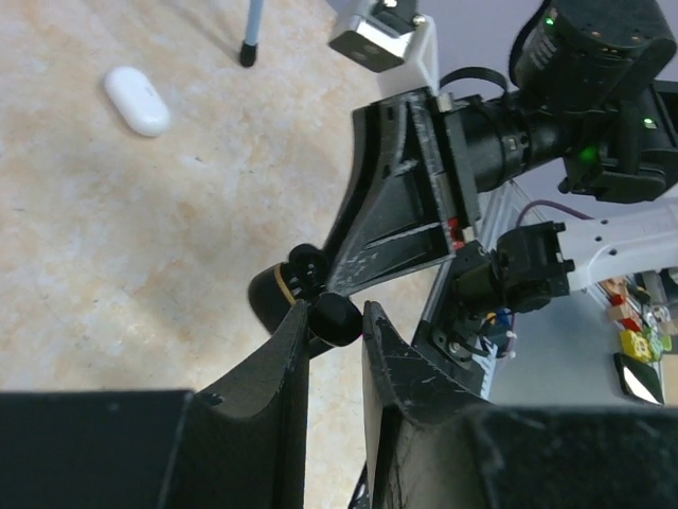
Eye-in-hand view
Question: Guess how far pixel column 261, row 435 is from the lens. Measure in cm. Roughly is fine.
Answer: 7 centimeters

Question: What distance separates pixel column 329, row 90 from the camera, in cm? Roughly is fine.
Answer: 60 centimeters

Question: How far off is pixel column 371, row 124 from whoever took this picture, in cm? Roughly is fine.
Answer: 29 centimeters

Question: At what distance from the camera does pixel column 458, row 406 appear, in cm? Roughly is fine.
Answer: 7 centimeters

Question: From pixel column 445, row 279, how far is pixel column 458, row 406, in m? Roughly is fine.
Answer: 0.53 meters

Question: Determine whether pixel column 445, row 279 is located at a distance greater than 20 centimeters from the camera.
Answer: Yes

